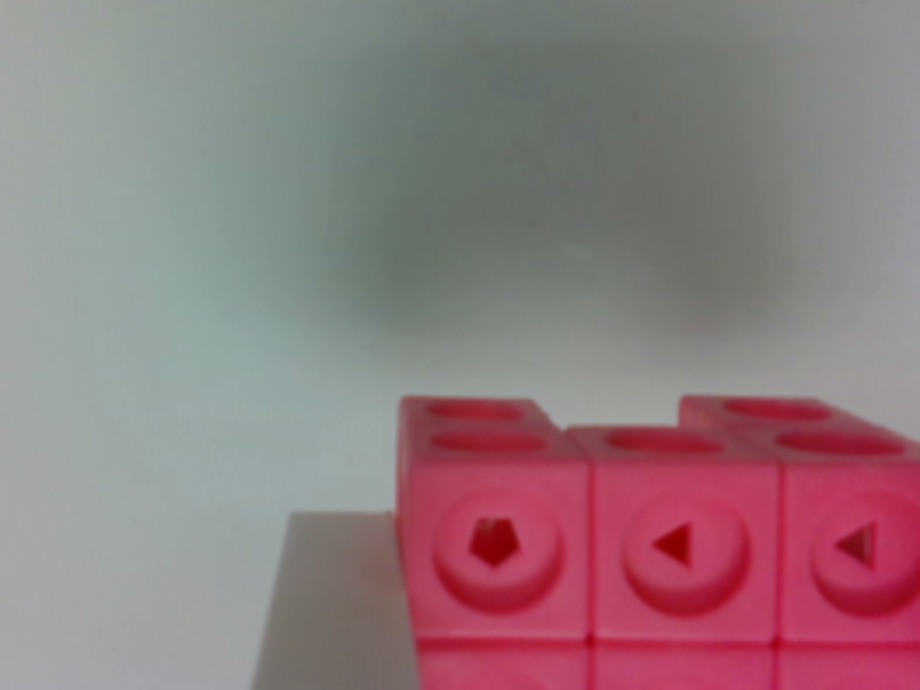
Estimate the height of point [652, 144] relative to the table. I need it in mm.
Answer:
It's 0 mm up.
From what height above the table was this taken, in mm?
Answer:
The camera is at 191 mm.
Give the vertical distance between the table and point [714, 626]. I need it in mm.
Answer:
Its height is 87 mm.
